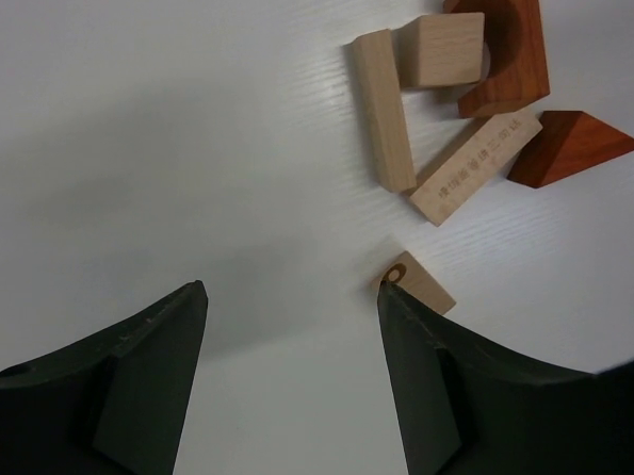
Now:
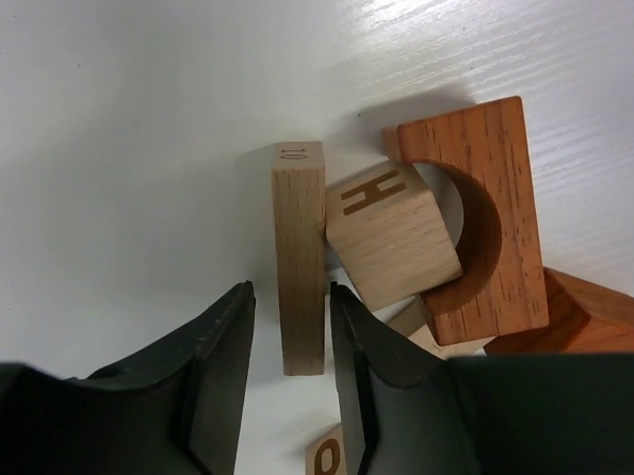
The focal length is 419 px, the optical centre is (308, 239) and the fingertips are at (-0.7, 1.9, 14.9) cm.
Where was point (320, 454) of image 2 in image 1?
[387, 274]
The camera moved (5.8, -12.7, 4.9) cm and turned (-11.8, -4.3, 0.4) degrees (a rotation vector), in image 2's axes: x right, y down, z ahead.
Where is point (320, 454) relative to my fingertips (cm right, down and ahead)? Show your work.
Same point in image 1: (387, 274)
Lens distortion: small
With the camera's turn undone = (387, 274) rotated by (11.8, 4.3, -0.4) degrees = (421, 187)
Shift in y = 187 − 454 = -267 px
Pixels from centre = 187 − 239 = -52 px
Depth = (focal length × move down − pixels from centre × move ahead) ÷ shift = (419 × (-12.7) − (-52) × 4.9) ÷ (-267) = (-5321.3 − (-254.8)) ÷ (-267) = -5066.5 ÷ (-267) = 19.0 cm
Right of the camera ≈ 0.5 cm
Down from the camera ≈ 9.9 cm
Offset = (right, down, depth) − fingertips = (0.5, 9.9, 19.0) − (-0.7, 1.9, 14.9) = (1.2, 8.0, 4.1) cm
If I closed now, would that point be between the fingertips? no
